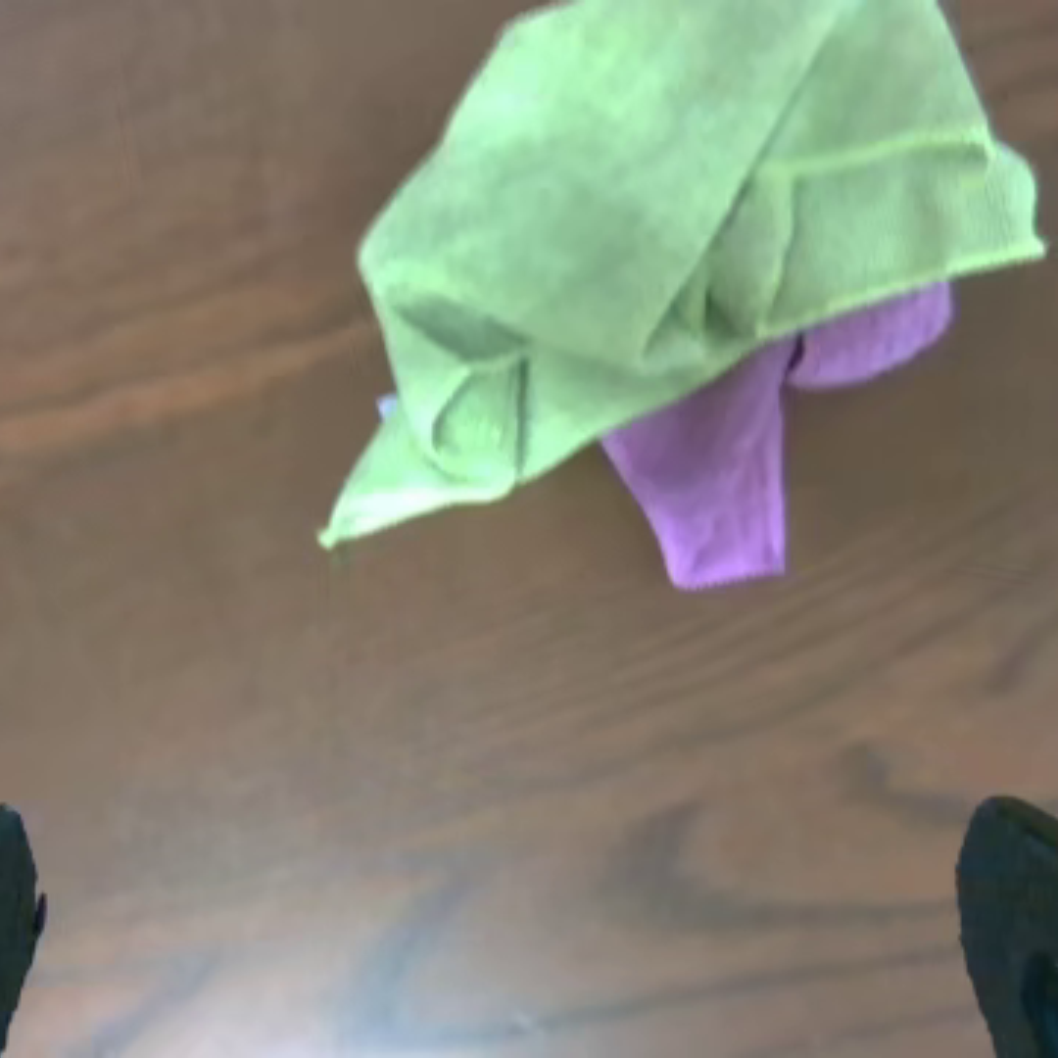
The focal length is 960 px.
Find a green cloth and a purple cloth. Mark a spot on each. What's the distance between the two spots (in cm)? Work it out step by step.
Green cloth: at (715, 171), depth ≈ 27.2 cm
Purple cloth: at (697, 456), depth ≈ 30.3 cm
Difference in the image plane ≈ 7.9 cm
Depth difference = 30.3 - 27.2 = 3.1 cm
Distance = √(difference in the image plane² + depth difference²) = √(7.9² + 3.1²) = 8.5 cm
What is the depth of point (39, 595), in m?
0.338
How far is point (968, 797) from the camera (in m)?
0.295
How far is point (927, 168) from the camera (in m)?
0.272
